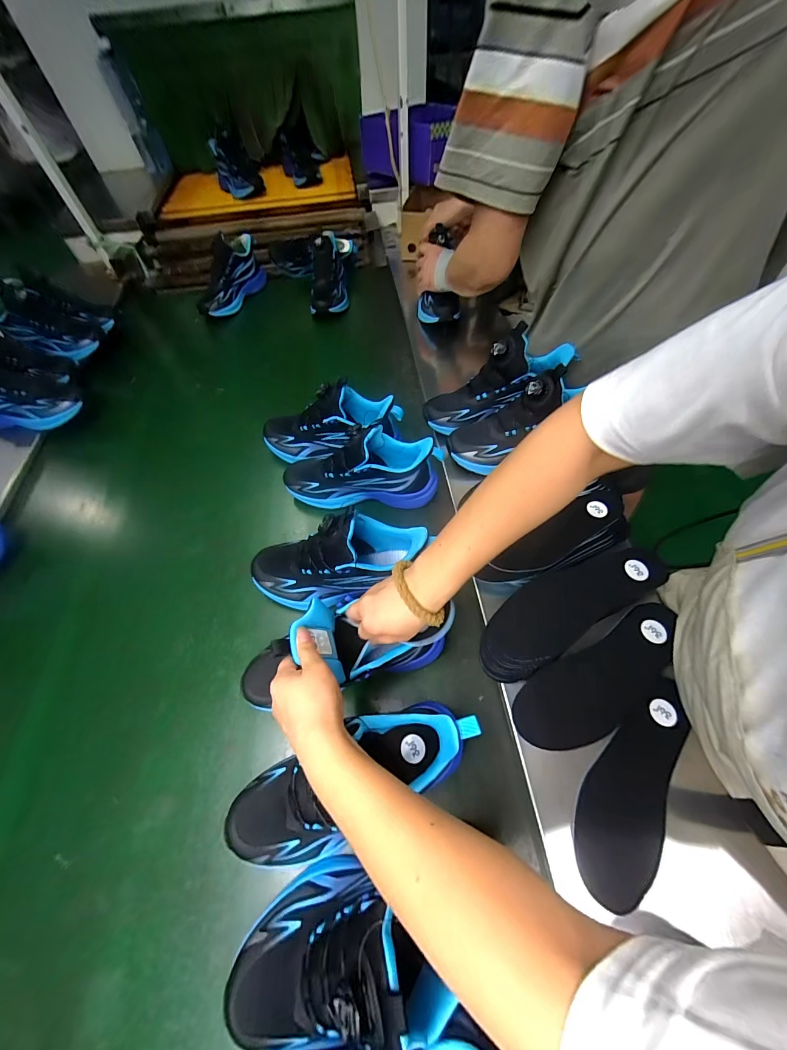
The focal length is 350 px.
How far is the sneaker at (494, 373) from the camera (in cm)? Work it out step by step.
Edges: (432, 429), (569, 344)
Actual span parallel to the image plane ≈ 26.9 cm
Span in the image = sqrt((569 - 432)^2 + (429 - 344)^2) = 161 px
Distance from the camera = focal length * actual span / span in the image = 350 * 26.9 / 161 = 58.5 cm
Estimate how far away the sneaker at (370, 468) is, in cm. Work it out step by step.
Edges: (283, 473), (436, 471)
Actual span parallel to the image plane ≈ 24.6 cm
Span in the image = sqrt((436 - 283)^2 + (473 - 471)^2) = 153 px
Distance from the camera = focal length * actual span / span in the image = 350 * 24.6 / 153 = 56.3 cm
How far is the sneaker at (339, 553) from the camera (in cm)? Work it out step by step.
Edges: (273, 602), (422, 526)
Actual span parallel to the image plane ≈ 22.3 cm
Span in the image = sqrt((422 - 273)^2 + (602 - 526)^2) = 167 px
Distance from the camera = focal length * actual span / span in the image = 350 * 22.3 / 167 = 46.7 cm
